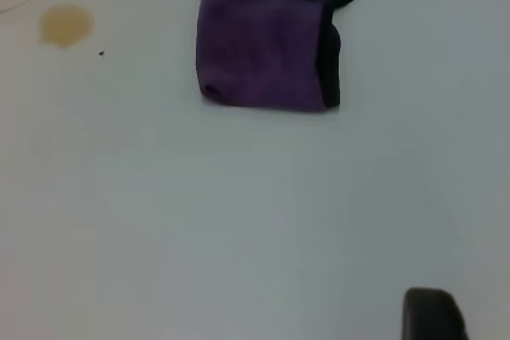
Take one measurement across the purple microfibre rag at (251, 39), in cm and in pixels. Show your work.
Physical size ~ 11.0 cm
Endpoints: (197, 35), (339, 46)
Apparent size = sqrt((339 - 197)**2 + (46 - 35)**2) = 142 px
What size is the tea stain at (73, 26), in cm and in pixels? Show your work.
Physical size ~ 4.1 cm
Endpoints: (41, 26), (93, 26)
Apparent size = 93 - 41 = 52 px
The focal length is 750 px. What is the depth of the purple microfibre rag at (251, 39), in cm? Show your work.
Distance from the camera = focal length * physical size / apparent size = 750 * 11.0 / 142 = 58.1 cm
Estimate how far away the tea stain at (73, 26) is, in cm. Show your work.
Distance from the camera = focal length * physical size / apparent size = 750 * 4.1 / 52 = 59.1 cm
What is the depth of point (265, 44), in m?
0.573
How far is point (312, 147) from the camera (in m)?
0.552
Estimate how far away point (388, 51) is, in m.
0.598
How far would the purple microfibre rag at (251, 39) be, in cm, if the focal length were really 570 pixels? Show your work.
Distance from the camera = focal length * physical size / apparent size = 570 * 11.0 / 142 = 44.2 cm
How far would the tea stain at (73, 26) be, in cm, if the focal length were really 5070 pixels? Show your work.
Distance from the camera = focal length * physical size / apparent size = 5070 * 4.1 / 52 = 399.8 cm
